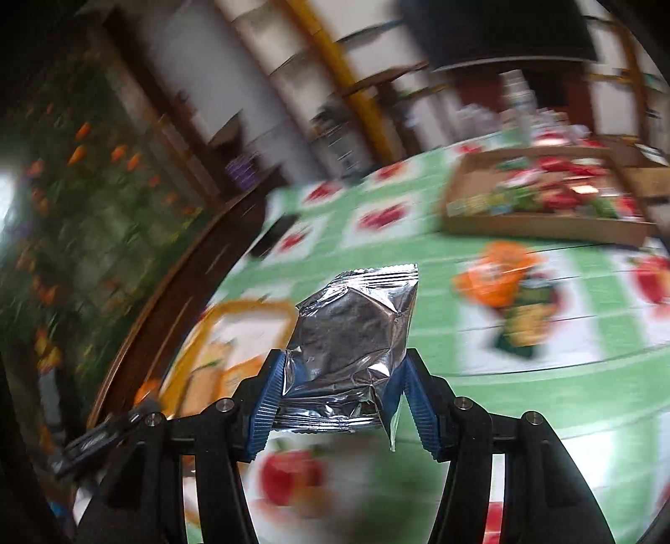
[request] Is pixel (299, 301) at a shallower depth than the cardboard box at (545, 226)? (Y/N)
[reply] N
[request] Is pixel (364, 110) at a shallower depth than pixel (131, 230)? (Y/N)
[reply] N
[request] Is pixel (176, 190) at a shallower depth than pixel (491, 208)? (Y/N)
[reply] N
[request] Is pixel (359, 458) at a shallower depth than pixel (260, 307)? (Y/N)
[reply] Y
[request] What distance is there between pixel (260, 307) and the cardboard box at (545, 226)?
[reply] 0.369 meters
